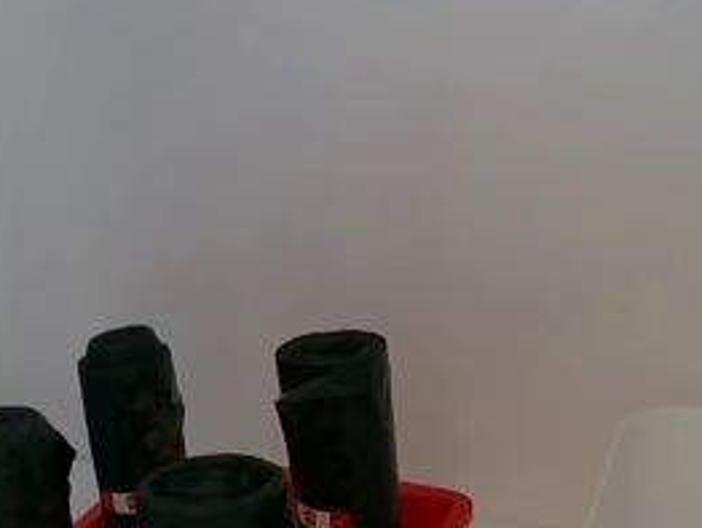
How far away does point column 301, row 320 sit from the point where this was shot, in inches? Digits only. 24.3
How far away does point column 129, row 395 sit from the point where this was shot, in inches? Digits only. 17.9
How far away does point column 665, row 360 sit from the point where this was shot, in inches? Digits only. 21.4
